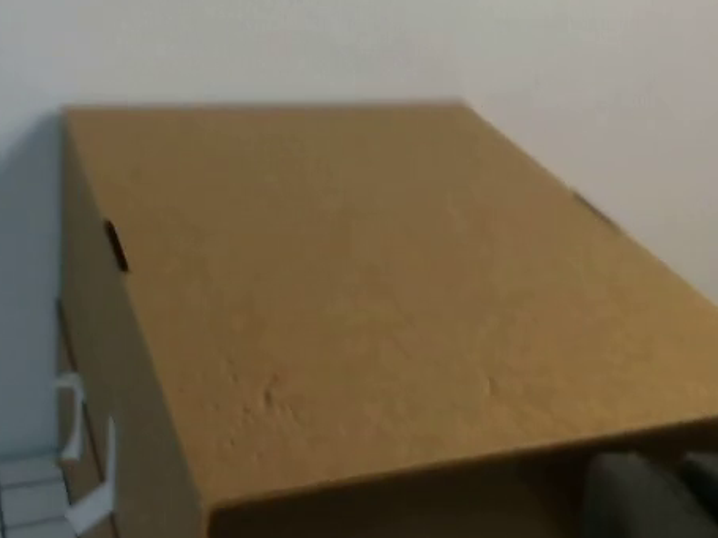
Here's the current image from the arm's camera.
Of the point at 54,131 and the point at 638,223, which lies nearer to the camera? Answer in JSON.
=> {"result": "point at 54,131"}
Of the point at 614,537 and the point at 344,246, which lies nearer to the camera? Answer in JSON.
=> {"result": "point at 614,537"}
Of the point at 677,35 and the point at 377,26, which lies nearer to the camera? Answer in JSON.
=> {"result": "point at 377,26"}
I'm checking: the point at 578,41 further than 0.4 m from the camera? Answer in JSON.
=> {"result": true}
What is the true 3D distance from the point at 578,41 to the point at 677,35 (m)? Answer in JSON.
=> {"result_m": 0.07}
